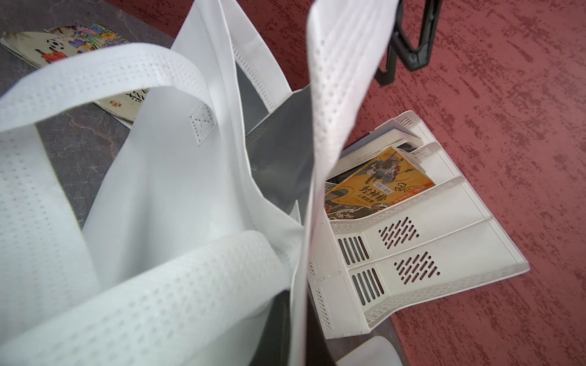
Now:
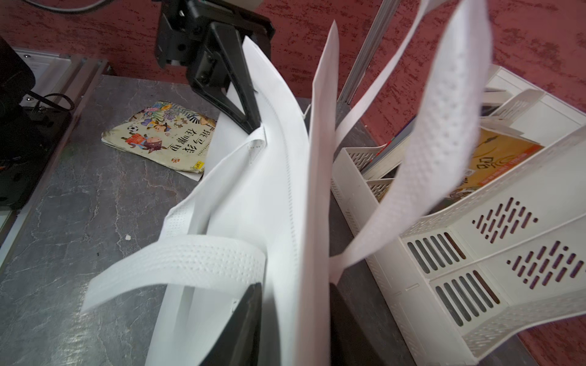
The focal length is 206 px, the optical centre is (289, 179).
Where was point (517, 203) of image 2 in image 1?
[409, 222]
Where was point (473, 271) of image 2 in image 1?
[372, 268]
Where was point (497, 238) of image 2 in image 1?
[392, 245]
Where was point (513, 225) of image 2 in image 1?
[404, 237]
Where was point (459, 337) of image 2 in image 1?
[362, 313]
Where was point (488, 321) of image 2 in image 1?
[375, 305]
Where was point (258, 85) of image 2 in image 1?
moved
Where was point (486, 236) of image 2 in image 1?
[385, 243]
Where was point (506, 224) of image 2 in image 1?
[400, 236]
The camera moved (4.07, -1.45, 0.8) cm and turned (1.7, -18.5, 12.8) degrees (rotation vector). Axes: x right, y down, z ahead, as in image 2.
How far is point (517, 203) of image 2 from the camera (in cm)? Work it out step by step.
In image 1: (409, 222)
Lens distortion: small
Without the rotation = (409, 222) rotated by (-1.7, 18.5, -12.8) degrees = (535, 197)
Shift in x = 535 - 517 = 18 px
Pixels from centre = 535 - 289 = 246 px
Depth = (focal length * move right - pixels from centre * move ahead) / shift = (206 * 4.07 - 246 * 0.8) / 18 = (838.42 - 196.8) / 18 = 641.62 / 18 = 35.6 cm
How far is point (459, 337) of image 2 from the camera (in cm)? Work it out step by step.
In image 1: (362, 313)
Lens distortion: small, but non-square pixels can throw off triangulation
Estimated depth ~ 23.5 cm
